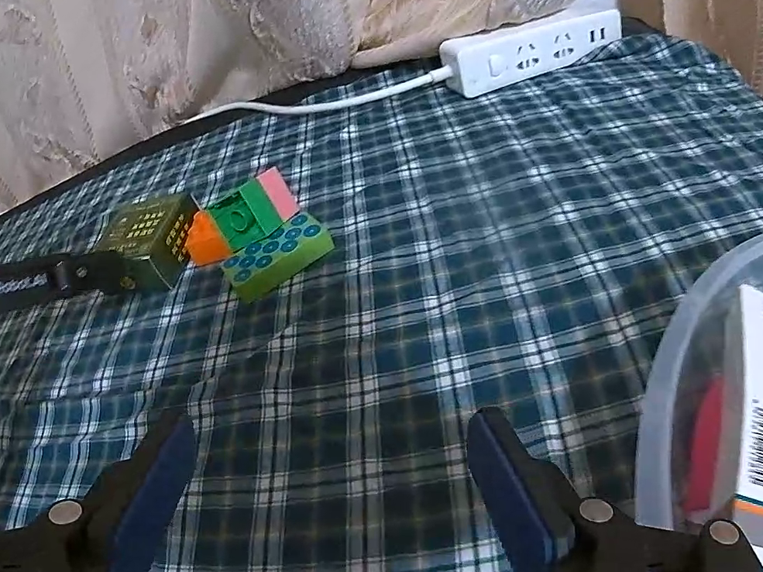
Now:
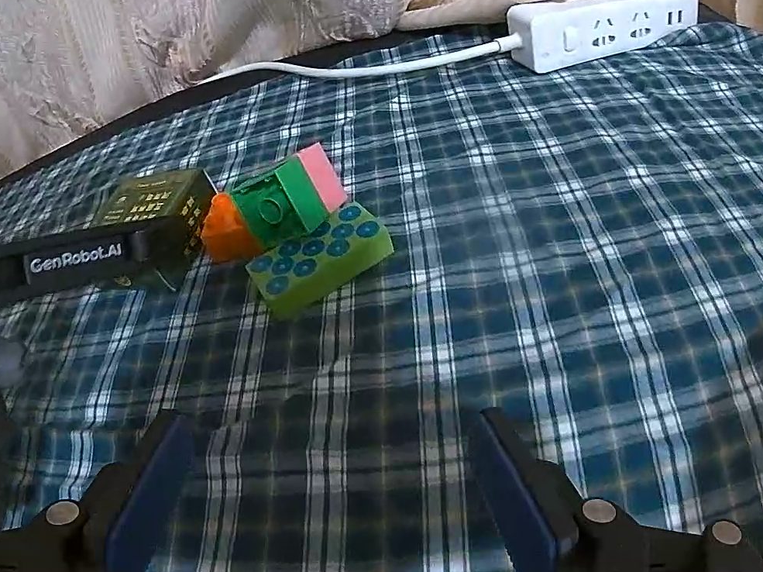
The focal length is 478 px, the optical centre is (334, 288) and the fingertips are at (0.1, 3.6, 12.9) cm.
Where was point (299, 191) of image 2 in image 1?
[259, 204]
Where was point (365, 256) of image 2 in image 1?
[310, 251]
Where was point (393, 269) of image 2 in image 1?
[333, 260]
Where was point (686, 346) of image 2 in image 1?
[565, 299]
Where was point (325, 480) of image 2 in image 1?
[275, 411]
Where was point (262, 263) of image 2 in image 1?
[231, 261]
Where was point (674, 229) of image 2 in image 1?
[564, 212]
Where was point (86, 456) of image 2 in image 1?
[94, 417]
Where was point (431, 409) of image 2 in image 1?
[354, 355]
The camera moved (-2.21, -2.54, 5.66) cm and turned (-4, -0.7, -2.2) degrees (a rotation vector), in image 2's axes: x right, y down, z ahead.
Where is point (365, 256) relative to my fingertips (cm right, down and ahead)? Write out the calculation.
Match in image 1: (310, 251)
Lens distortion: small
With the camera's turn undone = (310, 251) rotated by (4, 0.7, 2.2) degrees = (318, 216)
Disparity in x = 318 - 365 = -47 px
Pixels from centre = 318 - 334 = -16 px
Depth = (focal length × move right - pixels from centre × move ahead) / disparity = (478 × (-2.21) - (-16) × 5.66) / (-47) = (-1056.38 - (-90.56)) / (-47) = -965.82 / (-47) = 20.5 cm
Right of the camera = (x - centre x) × depth / focal length = (365 - 334) × 20.5 / 478 = 1.3 cm
Down from the camera = (y - centre y) × depth / focal length = (256 - 288) × 20.5 / 478 = -1.4 cm
Offset = (right, down, depth) - fingertips = (1.3, -1.4, 20.5) - (0.1, 3.6, 12.9) = (1.2, -5.0, 7.6) cm
If I closed now, would that point be between the fingertips? no
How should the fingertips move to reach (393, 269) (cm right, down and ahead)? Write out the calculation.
Match in image 1: (333, 260)
Lens distortion: small
With the camera's turn undone = (333, 260) rotated by (4, 0.7, 2.2) degrees = (341, 226)
Disparity in x = 341 - 393 = -52 px
Pixels from centre = 341 - 334 = 7 px
Depth = (focal length × move right - pixels from centre × move ahead) / disparity = (478 × (-2.21) - 7 × 5.66) / (-52) = (-1056.38 - 39.62) / (-52) = -1096 / (-52) = 21.1 cm
Right of the camera = (x - centre x) × depth / focal length = (393 - 334) × 21.1 / 478 = 2.6 cm
Down from the camera = (y - centre y) × depth / focal length = (269 - 288) × 21.1 / 478 = -0.8 cm
Offset = (right, down, depth) - fingertips = (2.6, -0.8, 21.1) - (0.1, 3.6, 12.9) = (2.5, -4.4, 8.2) cm
If I closed now, would that point be between the fingertips? no
